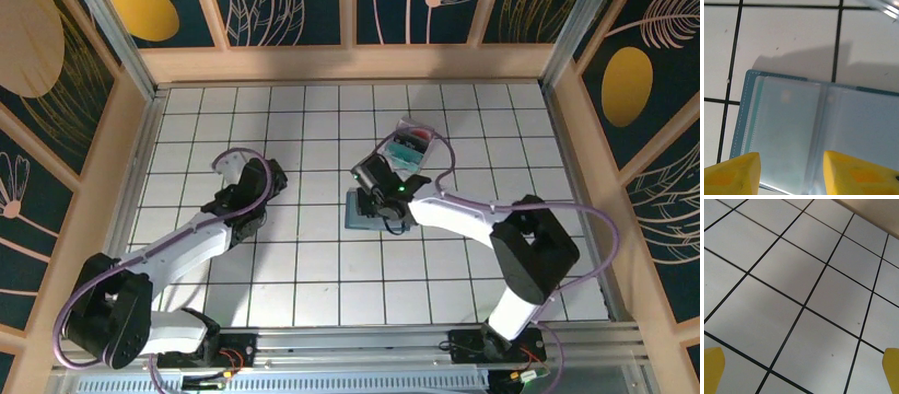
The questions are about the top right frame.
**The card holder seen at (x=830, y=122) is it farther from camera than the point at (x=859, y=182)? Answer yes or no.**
yes

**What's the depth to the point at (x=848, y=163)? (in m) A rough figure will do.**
0.08 m

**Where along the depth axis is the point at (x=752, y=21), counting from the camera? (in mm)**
166 mm

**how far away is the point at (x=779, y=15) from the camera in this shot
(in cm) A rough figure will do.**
16 cm

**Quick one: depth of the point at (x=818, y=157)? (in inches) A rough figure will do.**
6 in

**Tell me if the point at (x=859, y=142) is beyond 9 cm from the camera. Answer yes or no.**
yes

